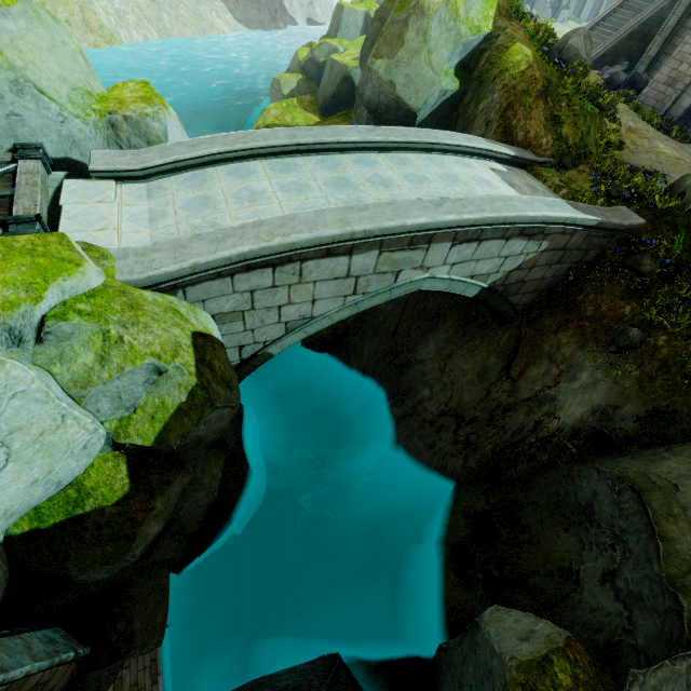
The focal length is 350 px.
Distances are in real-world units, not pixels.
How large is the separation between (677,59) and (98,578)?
25305mm

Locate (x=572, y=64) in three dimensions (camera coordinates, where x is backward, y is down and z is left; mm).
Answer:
(-10125, -8242, -6660)

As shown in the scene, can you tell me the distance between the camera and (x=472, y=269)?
7734mm

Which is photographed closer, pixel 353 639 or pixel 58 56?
pixel 58 56

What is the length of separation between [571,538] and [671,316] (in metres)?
6.06

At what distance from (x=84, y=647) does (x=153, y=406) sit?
4.04 meters

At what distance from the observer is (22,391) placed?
3.60 metres

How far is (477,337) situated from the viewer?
11.3 meters

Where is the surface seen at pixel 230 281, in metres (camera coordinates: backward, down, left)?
(-5.63, -1.05, 1.87)

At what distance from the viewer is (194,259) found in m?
4.97

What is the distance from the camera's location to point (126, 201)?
20.9ft

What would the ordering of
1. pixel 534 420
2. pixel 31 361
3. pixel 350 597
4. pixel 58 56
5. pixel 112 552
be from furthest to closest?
pixel 350 597
pixel 534 420
pixel 58 56
pixel 112 552
pixel 31 361

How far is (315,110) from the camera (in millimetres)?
20406

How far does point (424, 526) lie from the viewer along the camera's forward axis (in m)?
12.2

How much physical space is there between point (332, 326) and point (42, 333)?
10.1 meters

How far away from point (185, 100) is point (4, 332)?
43892mm

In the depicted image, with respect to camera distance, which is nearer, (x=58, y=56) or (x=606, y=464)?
(x=58, y=56)

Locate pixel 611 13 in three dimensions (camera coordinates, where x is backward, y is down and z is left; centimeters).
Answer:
(-2473, -2377, -1905)

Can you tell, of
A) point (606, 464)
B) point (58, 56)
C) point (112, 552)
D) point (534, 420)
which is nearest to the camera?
point (112, 552)

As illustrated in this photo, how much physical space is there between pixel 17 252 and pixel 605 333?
11946 millimetres

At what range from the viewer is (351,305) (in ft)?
23.2

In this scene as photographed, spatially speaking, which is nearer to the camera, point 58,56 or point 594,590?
point 58,56

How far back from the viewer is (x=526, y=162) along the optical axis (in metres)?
9.81
